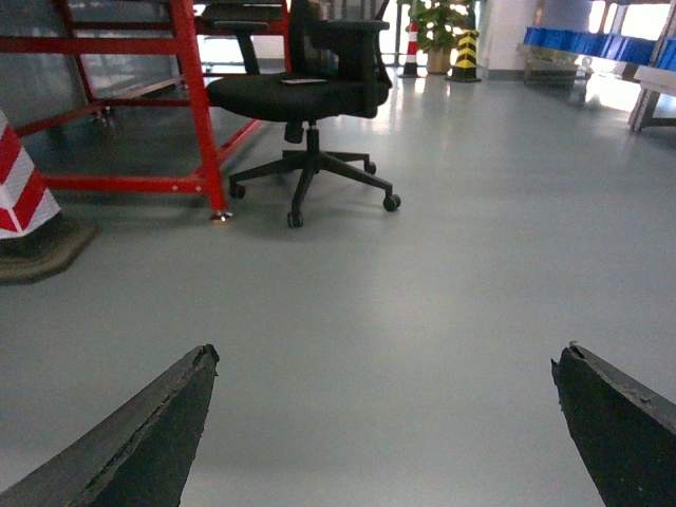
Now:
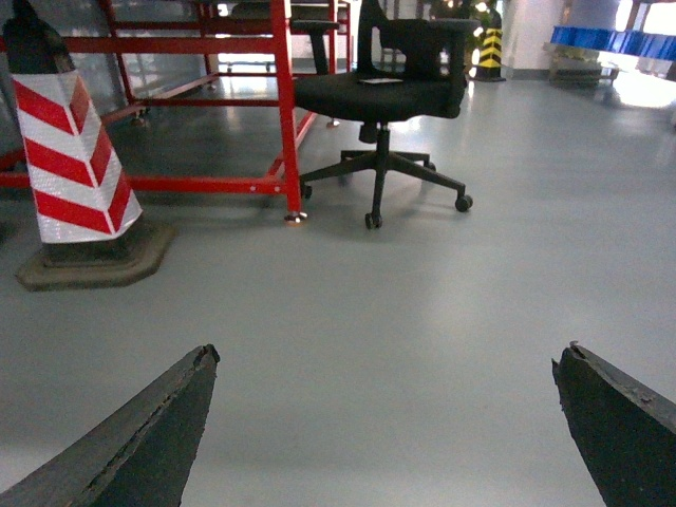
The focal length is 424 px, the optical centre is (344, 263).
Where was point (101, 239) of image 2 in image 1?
[8, 237]
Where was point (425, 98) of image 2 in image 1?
[336, 98]
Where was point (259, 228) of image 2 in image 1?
[183, 227]
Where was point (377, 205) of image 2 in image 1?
[297, 204]
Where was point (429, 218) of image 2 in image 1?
[355, 217]
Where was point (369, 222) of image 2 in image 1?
[290, 221]
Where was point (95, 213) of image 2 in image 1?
[1, 211]
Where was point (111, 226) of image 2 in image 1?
[17, 224]
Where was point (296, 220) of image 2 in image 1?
[221, 219]
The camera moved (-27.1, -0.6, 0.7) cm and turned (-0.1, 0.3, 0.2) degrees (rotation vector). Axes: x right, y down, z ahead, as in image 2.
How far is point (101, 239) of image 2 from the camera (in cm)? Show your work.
In image 1: (8, 237)
Lens distortion: small
Without the rotation = (8, 237) rotated by (0.1, -0.3, -0.2) degrees = (4, 237)
Disparity in x = 4 - 101 = -97 px
Pixels from centre = 4 - 344 = -340 px
Depth = (focal length * move right - pixels from centre * move ahead) / disparity = (424 * (-27.1) - (-340) * 0.7) / (-97) = (-11490.4 - (-238)) / (-97) = -11252.4 / (-97) = 116.0 cm
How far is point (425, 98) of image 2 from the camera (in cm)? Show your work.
In image 1: (336, 98)
Lens distortion: small
Without the rotation = (336, 98) rotated by (0.1, -0.3, -0.2) degrees = (333, 97)
Disparity in x = 333 - 425 = -92 px
Pixels from centre = 333 - 344 = -11 px
Depth = (focal length * move right - pixels from centre * move ahead) / disparity = (424 * (-27.1) - (-11) * 0.7) / (-92) = (-11490.4 - (-7.7)) / (-92) = -11482.7 / (-92) = 124.8 cm
